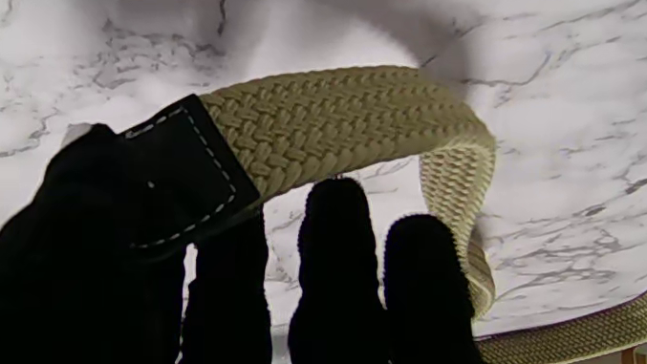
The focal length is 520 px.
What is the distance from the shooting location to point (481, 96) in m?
0.20

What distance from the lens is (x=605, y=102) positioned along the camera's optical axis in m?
0.22

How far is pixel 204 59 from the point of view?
154 mm

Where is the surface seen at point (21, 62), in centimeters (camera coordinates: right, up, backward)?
(-8.7, 3.5, -13.7)

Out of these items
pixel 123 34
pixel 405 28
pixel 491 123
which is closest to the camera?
pixel 123 34

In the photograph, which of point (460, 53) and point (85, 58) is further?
point (460, 53)

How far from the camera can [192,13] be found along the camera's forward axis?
0.14 meters

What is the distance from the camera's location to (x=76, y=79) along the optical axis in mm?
147

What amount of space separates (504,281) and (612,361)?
373 millimetres

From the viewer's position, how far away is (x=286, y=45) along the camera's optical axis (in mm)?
157

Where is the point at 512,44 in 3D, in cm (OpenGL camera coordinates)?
(5.8, 4.4, -18.1)

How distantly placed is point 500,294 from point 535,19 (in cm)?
26.8

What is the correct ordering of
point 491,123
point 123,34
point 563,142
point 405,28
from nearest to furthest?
point 123,34 < point 405,28 < point 491,123 < point 563,142

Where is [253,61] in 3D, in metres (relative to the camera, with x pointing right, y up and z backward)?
(-0.022, 0.037, -0.159)

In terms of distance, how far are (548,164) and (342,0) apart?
0.15 m

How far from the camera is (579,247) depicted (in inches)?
13.75

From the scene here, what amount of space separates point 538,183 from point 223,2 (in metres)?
0.18

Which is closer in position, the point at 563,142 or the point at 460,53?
the point at 460,53

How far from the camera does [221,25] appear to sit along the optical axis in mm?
145

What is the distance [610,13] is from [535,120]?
51mm

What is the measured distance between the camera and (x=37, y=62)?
0.14m
